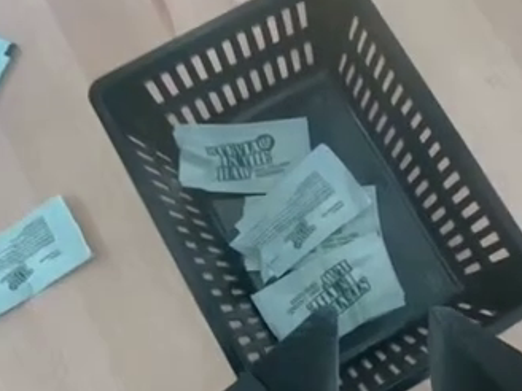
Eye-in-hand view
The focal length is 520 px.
<question>How far above or below the gripper's pointing line does the sweetener packet at (239, 156) sit in the in-hand camera, in cm?</question>
<answer>Up: 1.4 cm</answer>
<question>What is the two-direction offset between the gripper axis and the black tray at (299, 54), in cm?</question>
<answer>Left: 2.3 cm, up: 5.8 cm</answer>
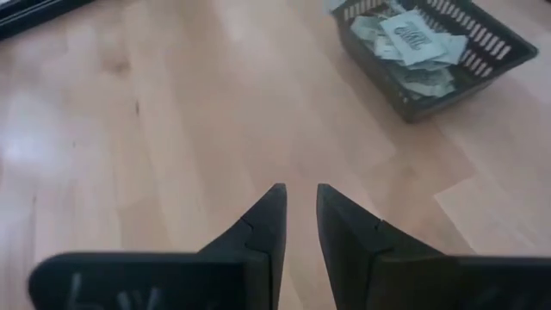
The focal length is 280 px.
<question>How far above or below the gripper's pointing line does the black slatted bin at (498, 51) sit in the in-hand camera, in cm?</question>
<answer>Up: 5.5 cm</answer>
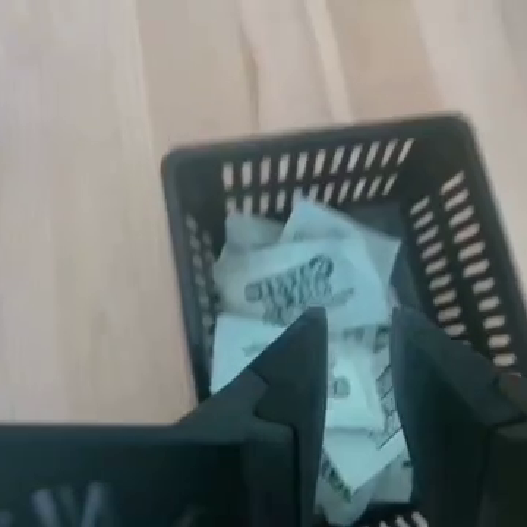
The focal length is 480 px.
<question>How far above or below the gripper's pointing line does the black slatted bin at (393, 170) sit in the in-hand camera, in cm?</question>
<answer>Up: 2.2 cm</answer>
